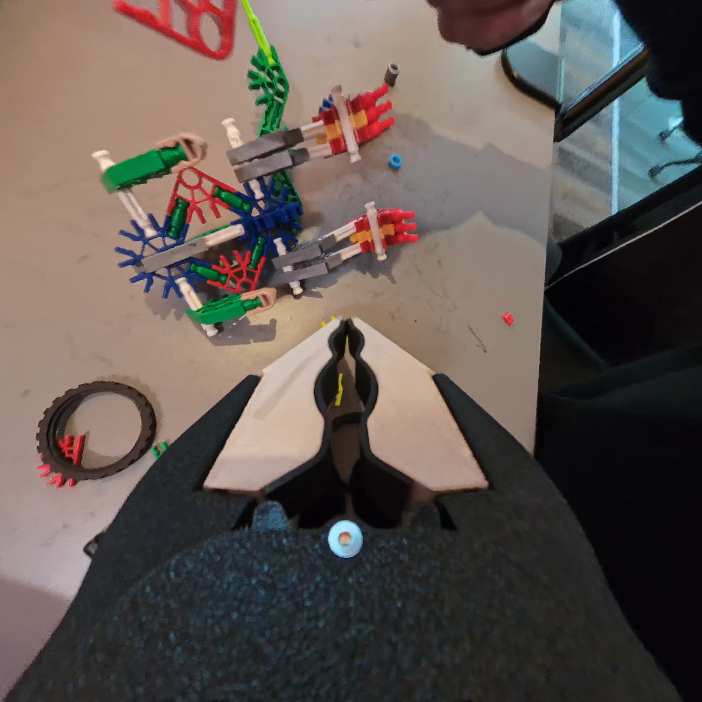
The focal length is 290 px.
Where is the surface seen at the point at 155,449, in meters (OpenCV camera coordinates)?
(-0.097, 0.049, 0.146)

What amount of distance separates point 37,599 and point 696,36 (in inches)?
15.47

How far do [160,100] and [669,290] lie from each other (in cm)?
90.6

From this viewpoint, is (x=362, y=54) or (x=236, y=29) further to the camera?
(x=362, y=54)

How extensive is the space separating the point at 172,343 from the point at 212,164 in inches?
4.54

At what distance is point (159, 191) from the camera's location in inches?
6.76

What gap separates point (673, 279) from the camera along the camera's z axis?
0.609m

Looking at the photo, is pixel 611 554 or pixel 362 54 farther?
pixel 362 54

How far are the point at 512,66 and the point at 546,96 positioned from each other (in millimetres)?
42

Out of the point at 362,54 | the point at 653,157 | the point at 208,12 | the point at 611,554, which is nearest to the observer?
the point at 208,12

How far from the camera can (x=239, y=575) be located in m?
0.047

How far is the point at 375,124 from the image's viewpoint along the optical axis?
0.151 meters

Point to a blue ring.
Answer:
(395, 161)

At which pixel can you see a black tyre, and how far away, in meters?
(98, 429), 0.143 meters

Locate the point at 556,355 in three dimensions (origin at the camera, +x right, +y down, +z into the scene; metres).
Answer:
(0.563, 0.014, 0.806)

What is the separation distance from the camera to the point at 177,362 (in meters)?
0.158

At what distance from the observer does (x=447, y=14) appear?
0.441 ft

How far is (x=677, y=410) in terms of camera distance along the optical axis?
6.46 inches

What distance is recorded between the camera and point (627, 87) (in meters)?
0.309
